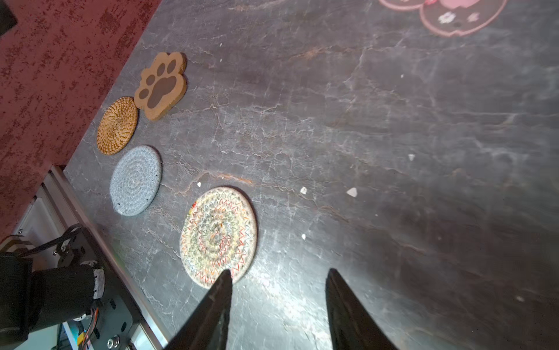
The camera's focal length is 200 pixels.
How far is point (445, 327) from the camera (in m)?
0.14
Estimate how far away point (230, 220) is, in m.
0.23
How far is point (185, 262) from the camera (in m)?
0.23
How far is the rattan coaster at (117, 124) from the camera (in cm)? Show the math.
Real size ≈ 10.8 cm
Edge pixels: (105, 154), (130, 96)
Apparent size = √((130 − 105)² + (154 − 96)²) = 63 px
Distance from the camera = focal length × real size ÷ apparent size = 200 × 10.8 ÷ 63 = 34.3 cm
